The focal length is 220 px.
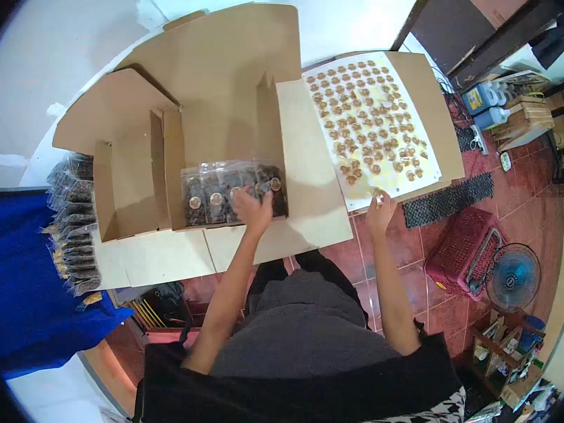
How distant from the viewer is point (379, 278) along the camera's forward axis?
40.0cm

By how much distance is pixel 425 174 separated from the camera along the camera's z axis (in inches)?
21.89

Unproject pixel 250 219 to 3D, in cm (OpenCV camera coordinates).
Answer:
(-6.5, 1.7, 44.3)

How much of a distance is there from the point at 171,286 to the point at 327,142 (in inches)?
53.69

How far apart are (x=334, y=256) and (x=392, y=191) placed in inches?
28.74

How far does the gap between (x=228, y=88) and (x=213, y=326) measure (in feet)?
2.062

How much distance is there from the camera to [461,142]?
1107 mm

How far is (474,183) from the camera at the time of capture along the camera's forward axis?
109.2cm

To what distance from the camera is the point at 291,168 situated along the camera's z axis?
59.6 centimetres

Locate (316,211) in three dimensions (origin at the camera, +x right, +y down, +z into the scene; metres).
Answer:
(0.095, 0.000, 0.597)

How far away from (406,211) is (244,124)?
1044 millimetres

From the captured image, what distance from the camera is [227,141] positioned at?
0.620m

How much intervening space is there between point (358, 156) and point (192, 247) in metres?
0.574

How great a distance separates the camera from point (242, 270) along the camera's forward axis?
38.0 cm

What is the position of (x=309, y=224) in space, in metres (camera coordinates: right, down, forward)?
(0.075, 0.037, 0.602)

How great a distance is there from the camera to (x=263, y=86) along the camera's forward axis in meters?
0.564

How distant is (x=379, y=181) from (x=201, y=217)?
519 millimetres

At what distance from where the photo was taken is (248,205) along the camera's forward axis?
17.62 inches
